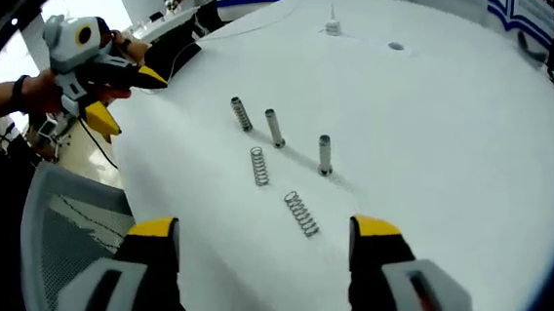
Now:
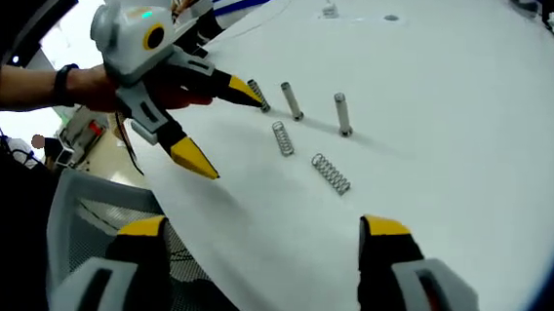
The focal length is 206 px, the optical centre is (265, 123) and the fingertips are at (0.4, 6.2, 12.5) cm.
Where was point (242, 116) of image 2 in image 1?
[222, 131]
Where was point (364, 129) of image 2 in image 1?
[344, 169]
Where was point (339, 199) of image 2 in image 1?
[306, 240]
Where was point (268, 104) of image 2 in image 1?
[251, 123]
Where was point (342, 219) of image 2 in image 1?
[307, 260]
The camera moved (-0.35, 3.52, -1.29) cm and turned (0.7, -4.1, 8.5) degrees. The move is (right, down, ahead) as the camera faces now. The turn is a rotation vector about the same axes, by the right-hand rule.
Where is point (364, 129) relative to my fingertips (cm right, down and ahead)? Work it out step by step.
Same point in image 1: (344, 169)
Lens distortion: too large to triangulate
Depth by eye ≈ 22.6 cm
Right of the camera ≈ 11.9 cm
Down from the camera ≈ 0.7 cm
Offset = (right, down, depth) − fingertips = (11.9, 0.7, 22.6) − (0.4, 6.2, 12.5) = (11.5, -5.5, 10.1) cm
Between the fingers? no
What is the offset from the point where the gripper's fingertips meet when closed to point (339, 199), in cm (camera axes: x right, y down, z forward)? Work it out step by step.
Same point in image 1: (306, 240)
Lens distortion: too large to triangulate
Depth by eye ≈ 18.3 cm
Right of the camera ≈ 7.3 cm
Down from the camera ≈ 7.5 cm
Offset = (right, down, depth) − fingertips = (7.3, 7.5, 18.3) − (0.4, 6.2, 12.5) = (6.9, 1.3, 5.8) cm
Between the fingers? no
